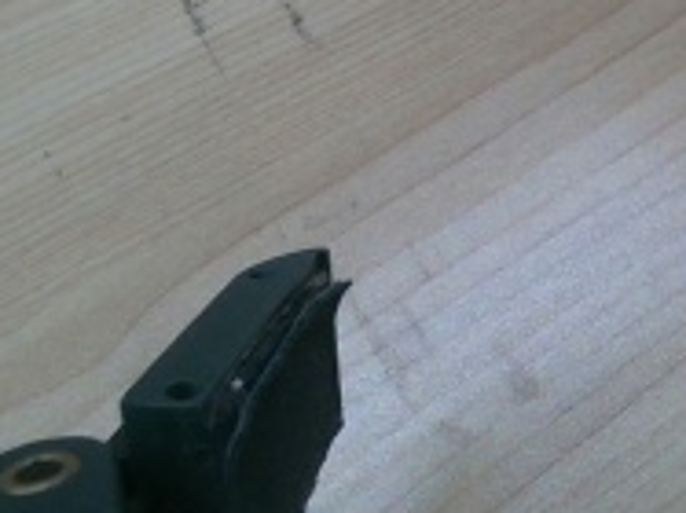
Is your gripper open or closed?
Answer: Can't tell; only part is visible.
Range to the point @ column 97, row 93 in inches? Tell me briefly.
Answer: About 7.8 inches.
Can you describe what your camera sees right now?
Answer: A dark gripper finger with a worn, peeling pad is seen over a bare, light-coloured wooden surface with visible grain.
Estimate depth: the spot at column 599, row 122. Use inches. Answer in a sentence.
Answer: That's 6.7 inches.
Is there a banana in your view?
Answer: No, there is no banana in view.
